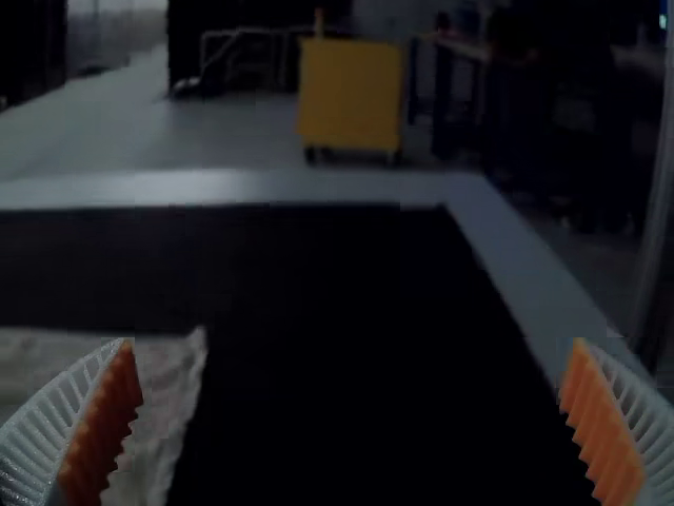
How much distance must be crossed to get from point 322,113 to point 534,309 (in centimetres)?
361.2

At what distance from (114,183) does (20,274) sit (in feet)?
1.451

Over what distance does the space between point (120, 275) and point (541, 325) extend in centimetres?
49.4

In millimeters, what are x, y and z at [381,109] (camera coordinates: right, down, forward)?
(257, -1100, 3958)

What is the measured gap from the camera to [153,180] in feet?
3.488

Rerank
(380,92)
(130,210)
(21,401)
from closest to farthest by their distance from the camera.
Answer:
(21,401) → (130,210) → (380,92)

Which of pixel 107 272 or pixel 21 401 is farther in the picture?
pixel 107 272

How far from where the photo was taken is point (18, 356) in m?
0.479

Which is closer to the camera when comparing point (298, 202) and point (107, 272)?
point (107, 272)

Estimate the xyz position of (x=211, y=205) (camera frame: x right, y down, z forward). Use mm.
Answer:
(-218, -99, 926)

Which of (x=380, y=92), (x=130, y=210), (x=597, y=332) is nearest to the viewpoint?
(x=597, y=332)

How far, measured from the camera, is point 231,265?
2.310 ft

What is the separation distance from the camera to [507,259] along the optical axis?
2.491 feet

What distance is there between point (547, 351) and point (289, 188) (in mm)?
605

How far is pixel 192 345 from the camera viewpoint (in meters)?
0.530

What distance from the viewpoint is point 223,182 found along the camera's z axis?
3.451 ft

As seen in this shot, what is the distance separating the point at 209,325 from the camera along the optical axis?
1.870 ft

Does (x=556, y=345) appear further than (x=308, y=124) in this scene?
No

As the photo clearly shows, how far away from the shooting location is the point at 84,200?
0.949 m

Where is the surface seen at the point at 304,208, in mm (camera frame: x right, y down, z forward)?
(-62, -89, 899)

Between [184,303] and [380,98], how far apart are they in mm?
3561

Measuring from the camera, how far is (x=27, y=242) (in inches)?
29.20

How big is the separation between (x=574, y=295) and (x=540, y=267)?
84mm
